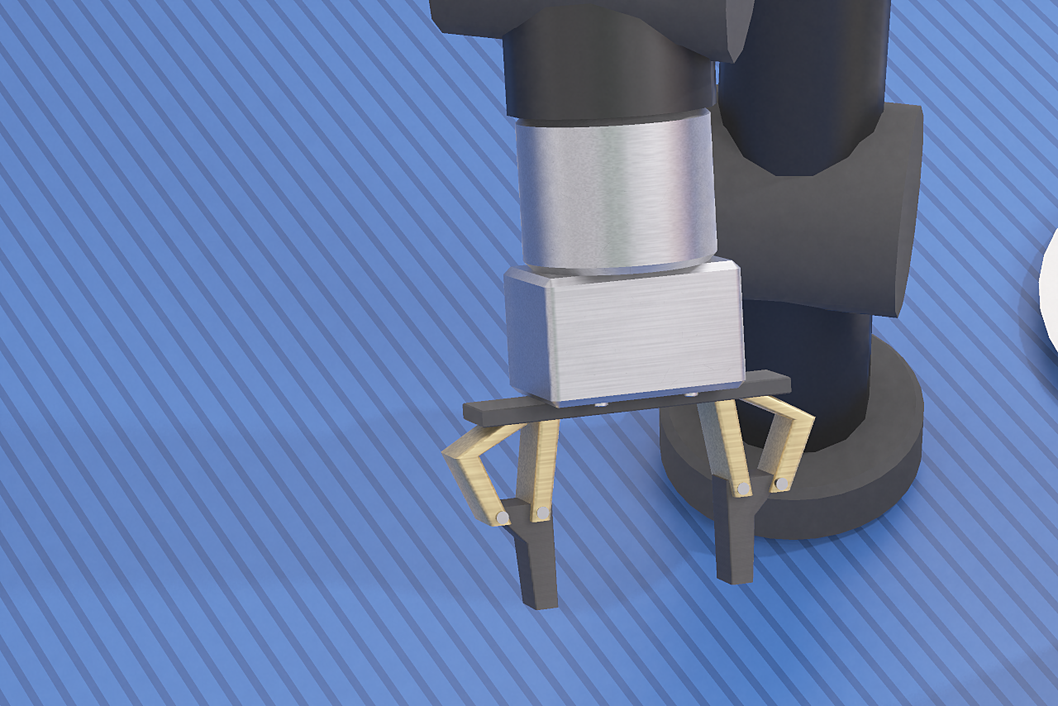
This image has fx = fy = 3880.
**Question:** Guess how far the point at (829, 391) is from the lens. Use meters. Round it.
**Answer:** approximately 1.8 m

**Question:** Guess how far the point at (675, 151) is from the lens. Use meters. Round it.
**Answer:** approximately 1.3 m

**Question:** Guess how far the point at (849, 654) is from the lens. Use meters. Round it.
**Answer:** approximately 1.8 m

